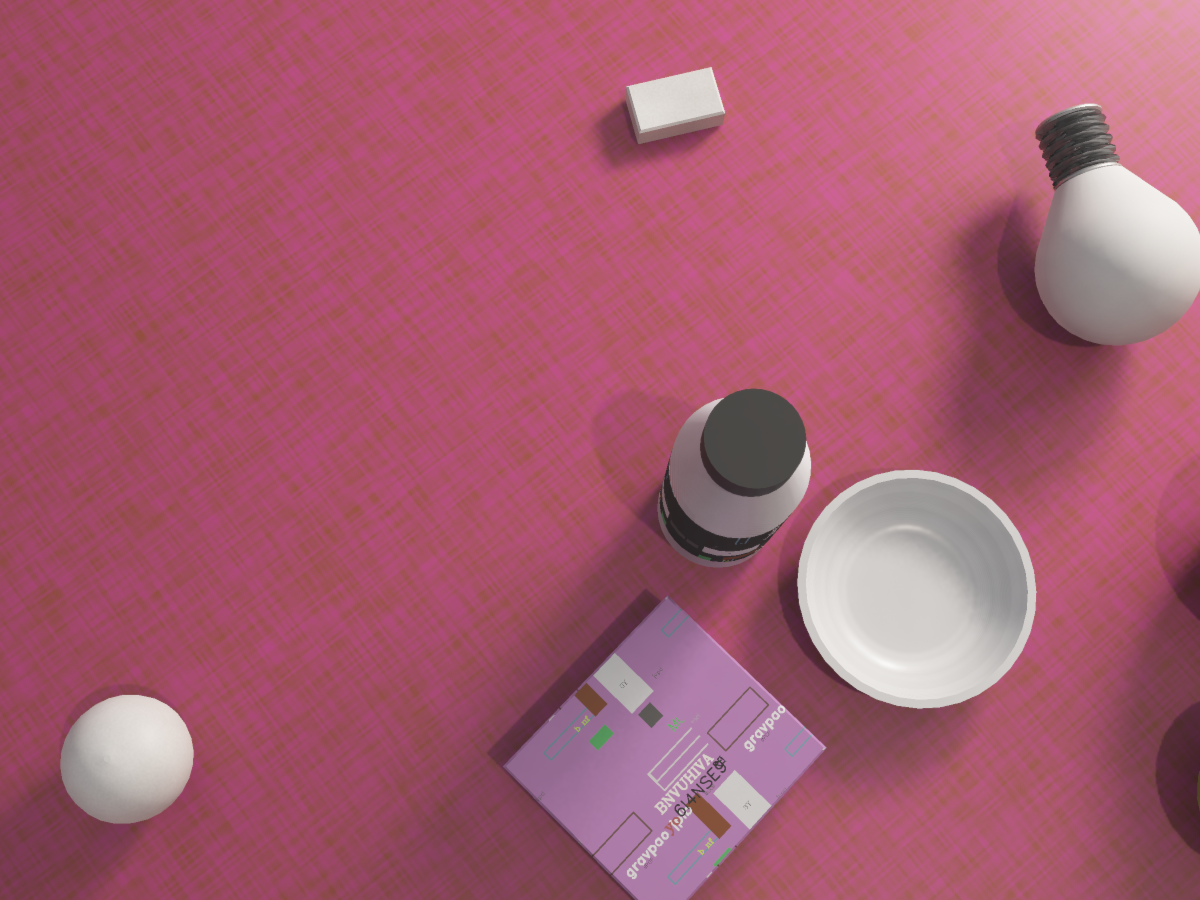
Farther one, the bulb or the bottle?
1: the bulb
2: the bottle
1
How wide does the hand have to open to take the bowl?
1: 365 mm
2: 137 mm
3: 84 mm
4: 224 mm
3
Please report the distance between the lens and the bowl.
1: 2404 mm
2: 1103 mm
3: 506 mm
3
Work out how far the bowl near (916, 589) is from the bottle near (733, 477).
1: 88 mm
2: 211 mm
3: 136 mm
3
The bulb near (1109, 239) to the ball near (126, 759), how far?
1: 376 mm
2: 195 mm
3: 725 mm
1
